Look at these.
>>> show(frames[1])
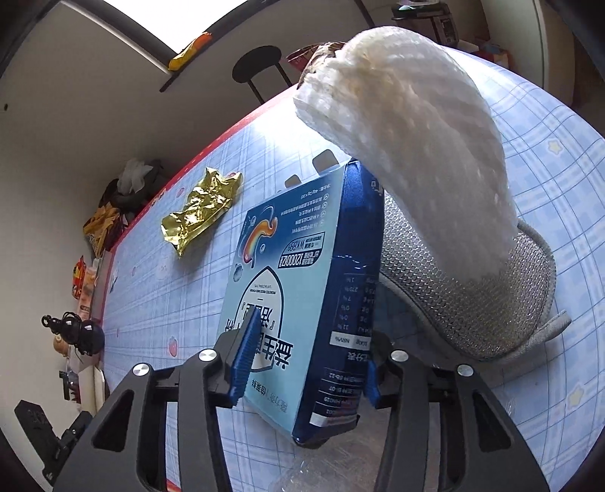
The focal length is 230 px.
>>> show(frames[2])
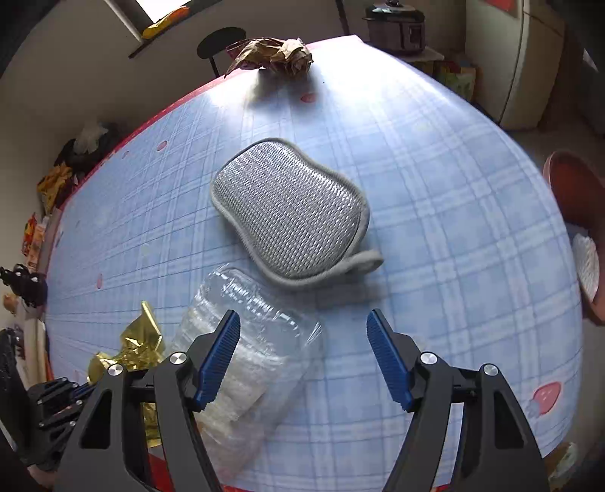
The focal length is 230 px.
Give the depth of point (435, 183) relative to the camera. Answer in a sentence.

I'd say 16.2 cm.

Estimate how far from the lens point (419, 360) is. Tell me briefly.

6.8 cm, roughly.

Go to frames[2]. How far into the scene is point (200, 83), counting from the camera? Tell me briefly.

About 92.7 cm.

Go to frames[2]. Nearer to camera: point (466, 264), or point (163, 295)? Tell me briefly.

Point (466, 264), I think.

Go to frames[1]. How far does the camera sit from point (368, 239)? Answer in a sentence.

It's about 9.6 cm away.

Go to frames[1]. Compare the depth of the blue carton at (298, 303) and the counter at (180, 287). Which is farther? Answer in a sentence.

The counter sits farther back.

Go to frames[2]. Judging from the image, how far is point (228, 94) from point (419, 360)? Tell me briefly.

Approximately 43.6 cm.

